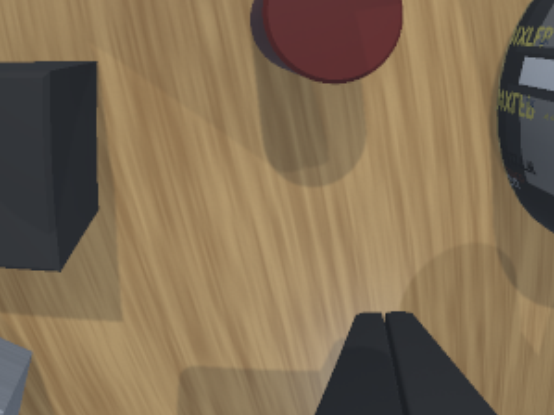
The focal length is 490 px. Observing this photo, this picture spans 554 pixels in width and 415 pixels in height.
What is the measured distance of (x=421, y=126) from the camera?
11.9cm

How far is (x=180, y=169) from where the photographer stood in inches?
4.55

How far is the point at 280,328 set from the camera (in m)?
0.134

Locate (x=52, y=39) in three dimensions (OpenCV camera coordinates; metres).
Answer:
(-0.053, -0.038, 0.101)

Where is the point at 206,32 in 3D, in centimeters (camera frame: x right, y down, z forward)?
(-1.6, -4.0, 10.6)

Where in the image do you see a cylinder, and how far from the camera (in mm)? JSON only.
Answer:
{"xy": [328, 13], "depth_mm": 77}

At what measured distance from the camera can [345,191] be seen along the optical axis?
0.123 m

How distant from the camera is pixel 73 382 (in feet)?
0.434

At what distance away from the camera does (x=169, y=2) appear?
0.102m

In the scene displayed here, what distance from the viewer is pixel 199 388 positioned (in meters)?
0.138

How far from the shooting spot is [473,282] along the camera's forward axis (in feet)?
0.451
